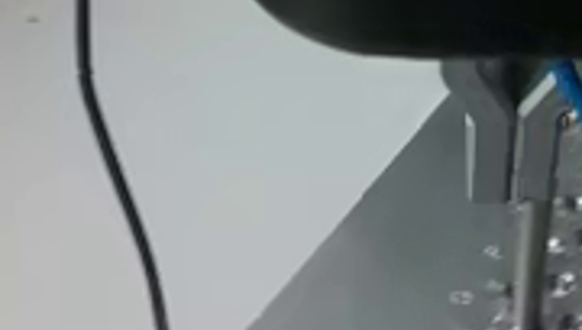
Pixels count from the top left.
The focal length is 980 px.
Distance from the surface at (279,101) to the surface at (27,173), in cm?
31.9 cm
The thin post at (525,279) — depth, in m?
Maybe 0.263 m.
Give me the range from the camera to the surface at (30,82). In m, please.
I'd say 1.370 m.
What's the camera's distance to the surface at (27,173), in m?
Roughly 1.274 m.
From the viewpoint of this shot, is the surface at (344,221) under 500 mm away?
yes
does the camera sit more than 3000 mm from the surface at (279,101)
no
